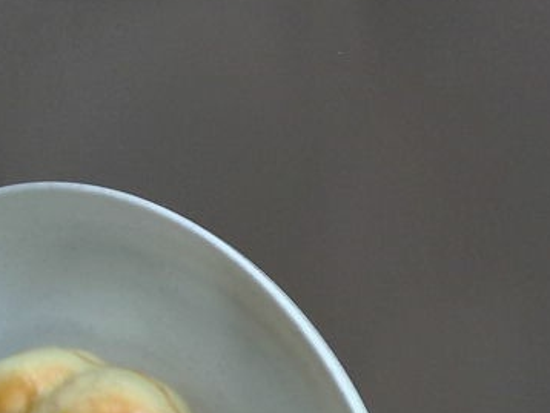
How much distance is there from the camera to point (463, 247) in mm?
333

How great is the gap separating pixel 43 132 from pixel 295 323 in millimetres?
351

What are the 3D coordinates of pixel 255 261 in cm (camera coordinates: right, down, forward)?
(-1.0, 3.0, 38.9)

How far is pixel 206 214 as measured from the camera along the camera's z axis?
0.41m

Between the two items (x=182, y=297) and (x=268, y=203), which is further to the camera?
(x=268, y=203)

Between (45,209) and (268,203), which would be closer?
(45,209)

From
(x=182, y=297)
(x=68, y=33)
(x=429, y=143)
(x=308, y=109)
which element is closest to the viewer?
(x=182, y=297)

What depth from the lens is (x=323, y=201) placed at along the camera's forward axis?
0.37 meters

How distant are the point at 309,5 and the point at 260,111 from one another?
63 millimetres

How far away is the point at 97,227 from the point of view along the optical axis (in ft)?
0.62

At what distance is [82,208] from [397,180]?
0.656ft

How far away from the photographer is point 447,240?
13.27 inches

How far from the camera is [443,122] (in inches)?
13.58

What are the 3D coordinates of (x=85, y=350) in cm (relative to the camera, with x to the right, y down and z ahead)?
(-5.1, 3.9, 19.6)

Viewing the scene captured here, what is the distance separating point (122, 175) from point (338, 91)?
14.8 cm

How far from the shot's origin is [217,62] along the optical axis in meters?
0.42

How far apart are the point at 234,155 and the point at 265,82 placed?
4.4cm

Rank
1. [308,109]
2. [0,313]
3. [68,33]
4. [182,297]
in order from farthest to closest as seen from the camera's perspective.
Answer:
[68,33] > [308,109] > [0,313] > [182,297]

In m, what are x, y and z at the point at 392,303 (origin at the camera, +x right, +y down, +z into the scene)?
(0.058, 0.048, 0.348)

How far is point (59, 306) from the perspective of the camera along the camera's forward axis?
0.20 metres

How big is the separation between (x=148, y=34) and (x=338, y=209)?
6.63 inches

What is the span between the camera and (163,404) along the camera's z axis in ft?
0.59

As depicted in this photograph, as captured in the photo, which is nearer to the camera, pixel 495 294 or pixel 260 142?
pixel 495 294
